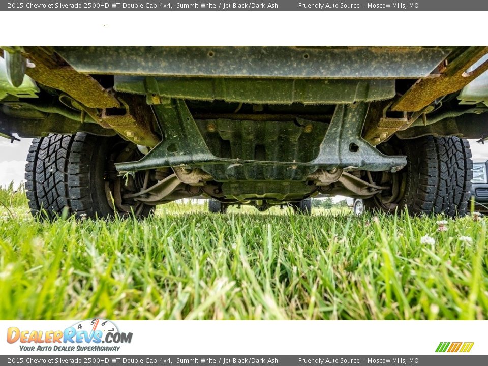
1. How long is the front skid plate at pixel (201, 156) at its longest point?
Best guess, 1.110 m.
2. the depth at the front skid plate at pixel (201, 156)?
The front skid plate at pixel (201, 156) sits about 1.187 m away.
